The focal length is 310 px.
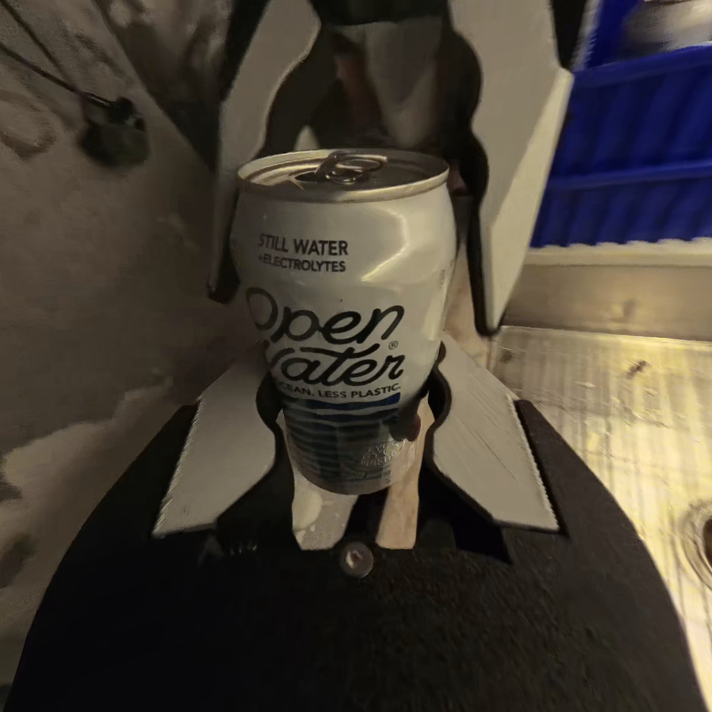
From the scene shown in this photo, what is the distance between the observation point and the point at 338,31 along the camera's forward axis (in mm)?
113

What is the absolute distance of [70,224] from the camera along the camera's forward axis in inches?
4.60

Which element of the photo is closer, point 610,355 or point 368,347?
point 368,347

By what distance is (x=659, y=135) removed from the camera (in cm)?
30.0

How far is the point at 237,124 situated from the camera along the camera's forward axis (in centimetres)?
10.0

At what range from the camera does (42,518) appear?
0.355ft

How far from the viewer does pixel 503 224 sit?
0.250 ft

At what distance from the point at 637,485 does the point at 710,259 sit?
0.288 metres

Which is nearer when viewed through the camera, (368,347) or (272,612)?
(272,612)

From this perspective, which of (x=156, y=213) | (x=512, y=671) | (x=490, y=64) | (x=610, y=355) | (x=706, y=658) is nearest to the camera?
(x=512, y=671)

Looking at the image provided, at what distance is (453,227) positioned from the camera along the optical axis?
0.078 metres

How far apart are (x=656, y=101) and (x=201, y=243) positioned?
0.410 m

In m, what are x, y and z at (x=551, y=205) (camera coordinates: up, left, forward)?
(0.185, -0.240, 0.380)

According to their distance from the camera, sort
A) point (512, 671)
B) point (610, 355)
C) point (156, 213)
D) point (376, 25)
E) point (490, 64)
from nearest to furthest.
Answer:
1. point (512, 671)
2. point (490, 64)
3. point (376, 25)
4. point (156, 213)
5. point (610, 355)

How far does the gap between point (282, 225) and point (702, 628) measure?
0.551 metres

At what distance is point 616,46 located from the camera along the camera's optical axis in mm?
421

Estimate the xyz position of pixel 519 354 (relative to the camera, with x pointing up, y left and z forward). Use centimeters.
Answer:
(0.3, -28.1, 52.8)

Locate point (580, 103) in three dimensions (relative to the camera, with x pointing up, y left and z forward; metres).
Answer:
(0.241, -0.214, 0.296)

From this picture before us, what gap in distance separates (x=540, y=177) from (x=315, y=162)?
5.9cm

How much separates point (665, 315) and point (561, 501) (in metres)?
0.564

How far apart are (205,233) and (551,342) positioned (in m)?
0.549

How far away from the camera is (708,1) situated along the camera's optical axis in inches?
9.72
